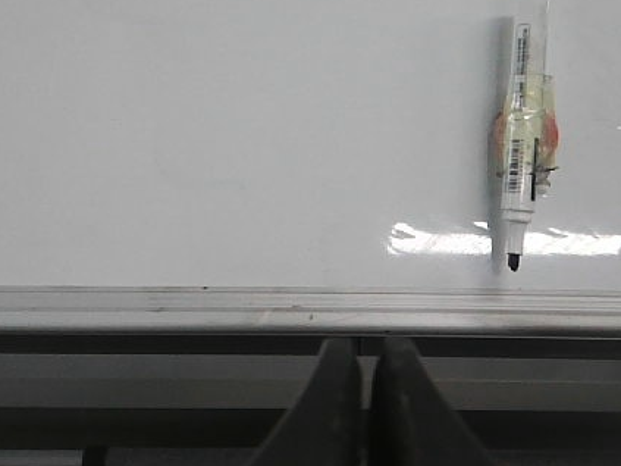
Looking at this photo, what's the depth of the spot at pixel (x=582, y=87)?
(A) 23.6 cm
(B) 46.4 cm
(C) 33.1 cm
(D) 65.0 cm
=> C
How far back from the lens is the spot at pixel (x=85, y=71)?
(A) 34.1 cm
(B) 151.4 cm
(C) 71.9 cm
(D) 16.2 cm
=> A
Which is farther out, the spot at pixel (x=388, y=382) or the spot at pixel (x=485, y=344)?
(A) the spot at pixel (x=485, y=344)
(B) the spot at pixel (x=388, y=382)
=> A
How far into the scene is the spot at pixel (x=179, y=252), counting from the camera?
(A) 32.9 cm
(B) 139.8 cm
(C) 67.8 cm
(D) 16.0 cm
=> A
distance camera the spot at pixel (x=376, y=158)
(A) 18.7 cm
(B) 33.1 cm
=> B
